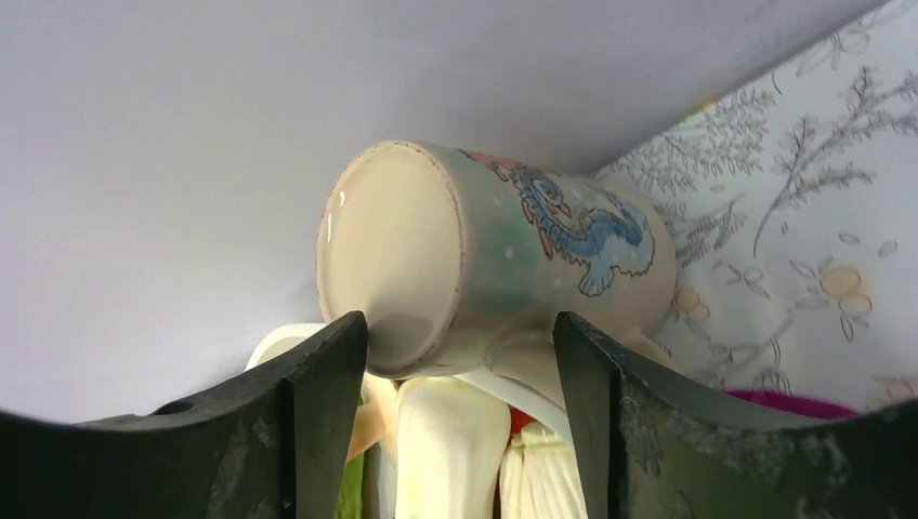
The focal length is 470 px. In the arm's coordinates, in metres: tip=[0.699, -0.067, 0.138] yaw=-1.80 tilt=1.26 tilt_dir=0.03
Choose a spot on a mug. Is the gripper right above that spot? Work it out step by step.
Mug: pixel (476, 242)
Going straight down, the gripper lands at: (460, 322)
Offset right in the image ≈ 0.024 m
Offset up in the image ≈ 0.015 m
Image right, in the arm's axes = (cos(yaw), sin(yaw)) = (cos(-1.80), sin(-1.80)) = (-0.227, -0.974)
Image up, in the arm's axes = (-sin(yaw), cos(yaw)) = (0.974, -0.227)
Move = offset right × image right + offset up × image up = 0.024 × (-0.227, -0.974) + 0.015 × (0.974, -0.227) = (0.009, -0.027) m
Goal = tip + move = (0.699, -0.067) + (0.009, -0.027) = (0.708, -0.094) m
Distance to move = √(0.009² + (-0.027)²) = 0.028 m
Lined up (within 0.02 m)? 0.028 ≥ 0.02, so no
